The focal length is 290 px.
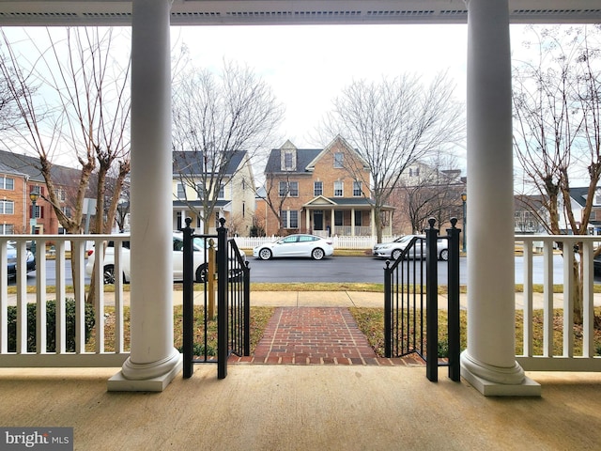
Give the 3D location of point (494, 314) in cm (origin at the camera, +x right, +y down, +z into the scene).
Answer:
(136, 62, 205)

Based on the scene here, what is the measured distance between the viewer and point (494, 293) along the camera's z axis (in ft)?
6.72

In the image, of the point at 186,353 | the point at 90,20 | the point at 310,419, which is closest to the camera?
the point at 310,419

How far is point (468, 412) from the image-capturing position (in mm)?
1836

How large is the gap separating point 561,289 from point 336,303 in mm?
5631

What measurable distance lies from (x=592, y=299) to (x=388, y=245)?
11162mm

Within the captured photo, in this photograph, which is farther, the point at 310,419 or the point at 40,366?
the point at 40,366

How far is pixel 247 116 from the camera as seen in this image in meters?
10.6

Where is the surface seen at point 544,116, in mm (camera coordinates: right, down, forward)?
(3359, -1508, 4035)

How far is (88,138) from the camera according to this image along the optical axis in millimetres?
3785

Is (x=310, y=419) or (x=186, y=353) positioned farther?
(x=186, y=353)

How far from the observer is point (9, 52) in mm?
3367

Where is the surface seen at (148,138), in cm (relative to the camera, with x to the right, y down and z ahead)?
(-108, -62, 208)

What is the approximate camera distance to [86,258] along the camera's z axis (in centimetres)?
680

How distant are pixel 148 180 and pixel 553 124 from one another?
5025 millimetres

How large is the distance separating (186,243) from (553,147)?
4.87 m

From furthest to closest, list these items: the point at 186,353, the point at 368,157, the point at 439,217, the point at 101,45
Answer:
the point at 439,217 → the point at 368,157 → the point at 101,45 → the point at 186,353

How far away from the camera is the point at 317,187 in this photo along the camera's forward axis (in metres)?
21.3

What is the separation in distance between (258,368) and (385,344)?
4.32 feet

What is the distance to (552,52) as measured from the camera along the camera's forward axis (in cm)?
388

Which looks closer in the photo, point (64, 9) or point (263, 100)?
point (64, 9)

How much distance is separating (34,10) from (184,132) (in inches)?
318

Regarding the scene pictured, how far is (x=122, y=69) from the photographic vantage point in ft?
12.1
